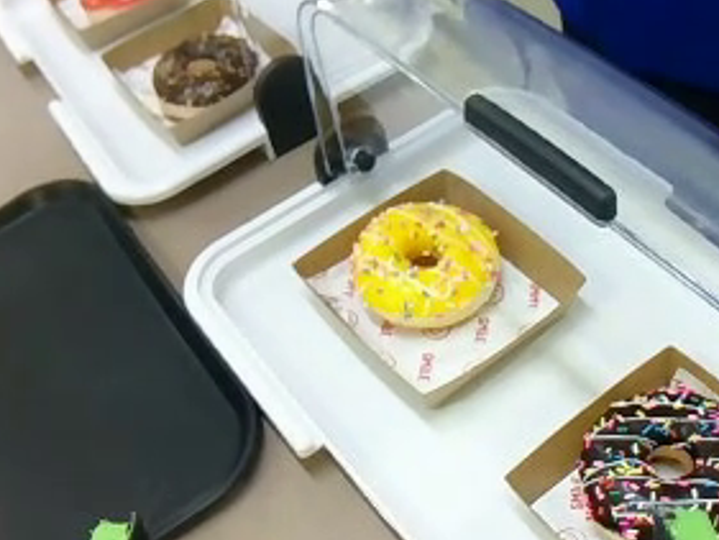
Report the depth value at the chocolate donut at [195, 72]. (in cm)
75.2 centimetres

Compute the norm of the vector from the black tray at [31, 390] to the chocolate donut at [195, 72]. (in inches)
12.0 inches

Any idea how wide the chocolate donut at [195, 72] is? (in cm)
9.2 centimetres

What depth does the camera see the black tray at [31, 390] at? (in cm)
58.3 centimetres

